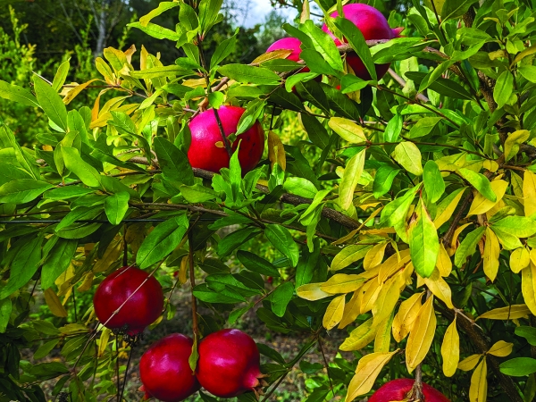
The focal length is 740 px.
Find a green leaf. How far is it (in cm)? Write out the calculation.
Pixel: (423, 243)
Edge pixels: (421, 201), (425, 277)
Span in pixels = sqrt((425 - 421)^2 + (277 - 201)^2) = 76 px
Real span ≈ 6.3 cm
Depth = focal length * real span / span in pixels = 740 * 6.3 / 76 = 61.3 cm
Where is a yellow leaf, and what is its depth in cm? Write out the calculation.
Pixel: (421, 335)
Edge pixels: (409, 372), (432, 296)
Span in pixels = sqrt((432 - 409)^2 + (372 - 296)^2) = 79 px
Real span ≈ 7.3 cm
Depth = focal length * real span / span in pixels = 740 * 7.3 / 79 = 68.4 cm
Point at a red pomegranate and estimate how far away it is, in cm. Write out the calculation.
Pixel: (213, 135)
Edge pixels: (192, 138), (263, 143)
Span in pixels = sqrt((263 - 192)^2 + (143 - 138)^2) = 71 px
Real span ≈ 7.8 cm
Depth = focal length * real span / span in pixels = 740 * 7.8 / 71 = 81.3 cm
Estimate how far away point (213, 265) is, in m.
0.976
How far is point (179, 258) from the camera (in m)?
1.008
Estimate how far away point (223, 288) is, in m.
0.845
